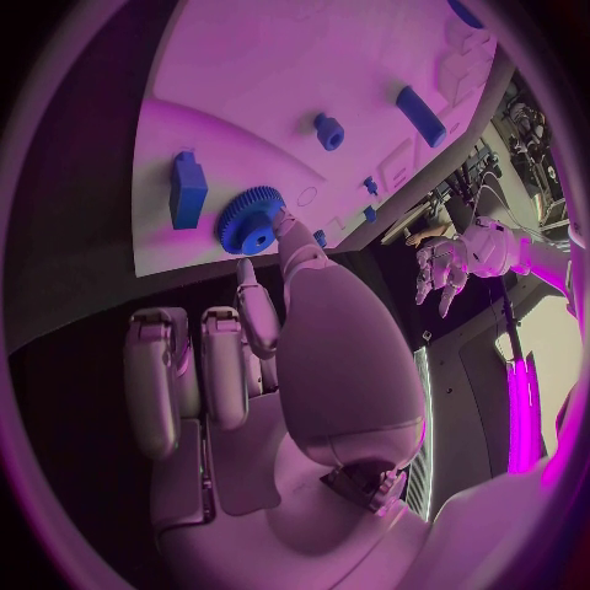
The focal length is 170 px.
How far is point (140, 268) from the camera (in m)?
0.104
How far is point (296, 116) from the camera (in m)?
0.066
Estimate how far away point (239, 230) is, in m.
0.123
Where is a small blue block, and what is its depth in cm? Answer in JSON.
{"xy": [187, 192], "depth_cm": 5.8}
